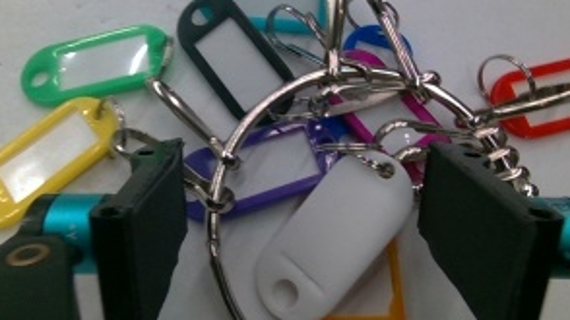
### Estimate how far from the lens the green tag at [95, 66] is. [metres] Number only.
0.13

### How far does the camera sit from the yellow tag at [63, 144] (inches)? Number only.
5

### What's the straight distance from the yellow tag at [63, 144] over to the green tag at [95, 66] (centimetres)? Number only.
3

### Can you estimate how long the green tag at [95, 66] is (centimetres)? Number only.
5

